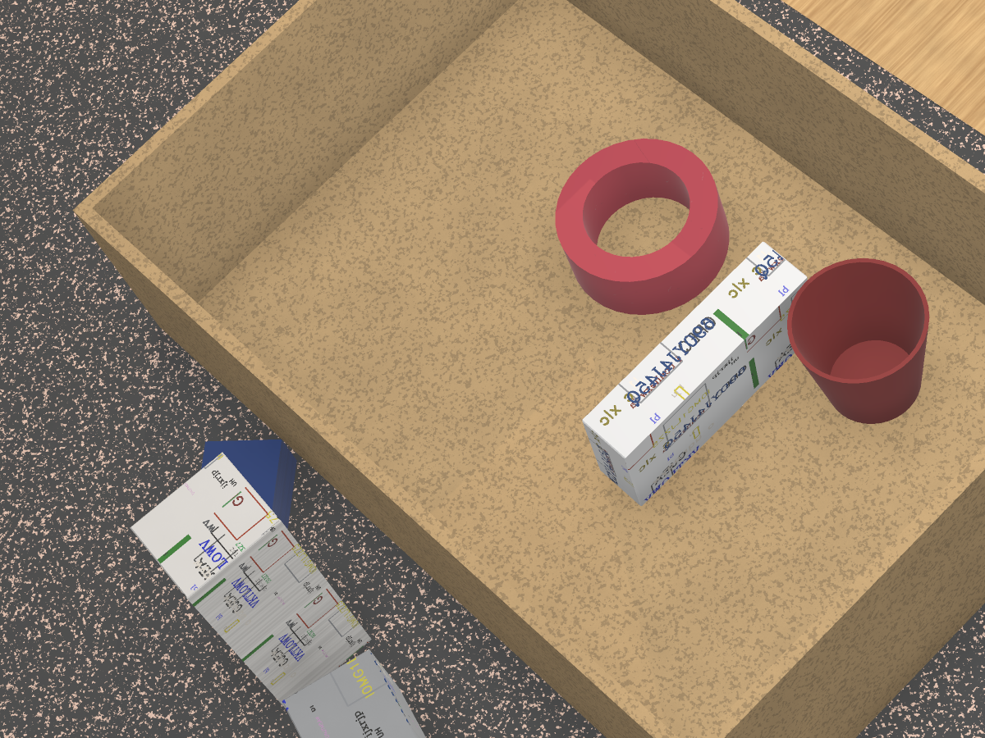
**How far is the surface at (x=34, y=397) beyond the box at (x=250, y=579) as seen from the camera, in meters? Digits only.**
0.31

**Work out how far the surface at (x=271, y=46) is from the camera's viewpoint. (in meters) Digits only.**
1.83

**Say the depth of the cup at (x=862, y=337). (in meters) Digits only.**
1.79

